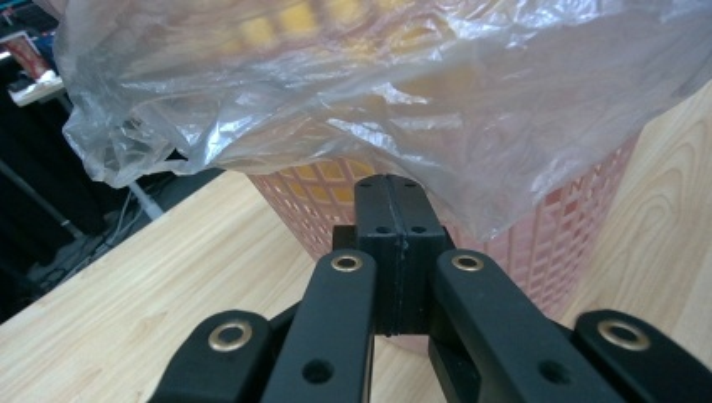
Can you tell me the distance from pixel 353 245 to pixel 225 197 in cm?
42.9

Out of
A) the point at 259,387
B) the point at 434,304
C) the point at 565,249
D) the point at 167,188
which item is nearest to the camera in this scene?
the point at 259,387

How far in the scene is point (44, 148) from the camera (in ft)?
5.44

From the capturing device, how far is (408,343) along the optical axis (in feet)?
0.81

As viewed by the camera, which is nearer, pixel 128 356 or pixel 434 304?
pixel 434 304

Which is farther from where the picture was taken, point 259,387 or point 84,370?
point 84,370

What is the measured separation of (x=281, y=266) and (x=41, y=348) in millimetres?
255

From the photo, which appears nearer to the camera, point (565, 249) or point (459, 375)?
point (459, 375)

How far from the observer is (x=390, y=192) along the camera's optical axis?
0.11 metres

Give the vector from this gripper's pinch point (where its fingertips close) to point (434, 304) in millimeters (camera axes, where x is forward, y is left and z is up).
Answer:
(-30, -8, -16)

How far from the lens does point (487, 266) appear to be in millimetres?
75

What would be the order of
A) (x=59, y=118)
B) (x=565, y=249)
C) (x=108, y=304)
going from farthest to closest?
(x=59, y=118) → (x=108, y=304) → (x=565, y=249)

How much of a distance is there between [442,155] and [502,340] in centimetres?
6.5

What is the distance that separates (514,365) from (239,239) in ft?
1.28

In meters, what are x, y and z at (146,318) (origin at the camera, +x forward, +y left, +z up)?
(0.353, 0.204, -0.114)

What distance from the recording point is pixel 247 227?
0.42 meters

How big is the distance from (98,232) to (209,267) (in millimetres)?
1874

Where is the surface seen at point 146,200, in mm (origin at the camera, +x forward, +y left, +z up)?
(1818, 1049, 6)

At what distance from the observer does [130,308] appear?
0.37 m

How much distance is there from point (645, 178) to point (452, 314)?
0.33 m

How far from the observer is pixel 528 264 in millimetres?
180

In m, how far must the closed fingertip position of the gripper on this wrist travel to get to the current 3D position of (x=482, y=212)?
0.04

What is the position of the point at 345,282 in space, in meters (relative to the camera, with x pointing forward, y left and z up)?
(0.069, 0.002, -0.015)

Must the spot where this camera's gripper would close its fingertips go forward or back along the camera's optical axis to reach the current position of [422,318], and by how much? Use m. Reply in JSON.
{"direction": "back", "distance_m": 0.025}

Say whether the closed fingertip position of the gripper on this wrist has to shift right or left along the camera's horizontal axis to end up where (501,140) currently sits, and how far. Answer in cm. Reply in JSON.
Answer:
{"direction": "right", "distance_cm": 3.3}

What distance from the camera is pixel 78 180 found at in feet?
5.89

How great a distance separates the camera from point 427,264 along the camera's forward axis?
0.09 m
